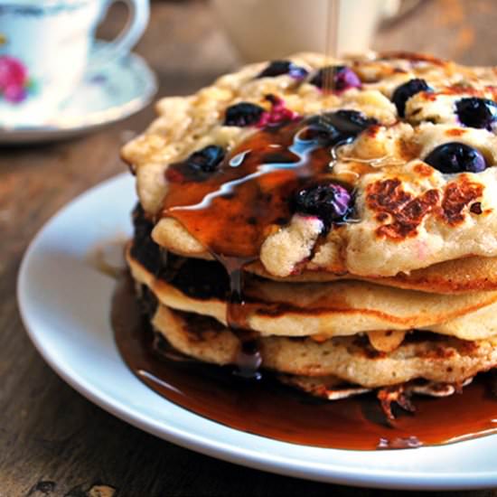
Tell me how far into the scene point (x=461, y=395) sits, measured from the camera.
Estimated at 276 millimetres.

depth from camera for point (x=100, y=276)
Close to 328 millimetres.

the camera and the blueberry at (x=335, y=126) more than 600 millimetres apart? Return a boolean.
false

how far is point (x=100, y=276) from the blueberry at (x=335, y=126) in real life
Estimated: 75 millimetres.

Could you estimate how far point (x=276, y=140) is from the camera?
287 millimetres, roughly.

Point (x=187, y=182) — depth?
Approximately 282 millimetres.

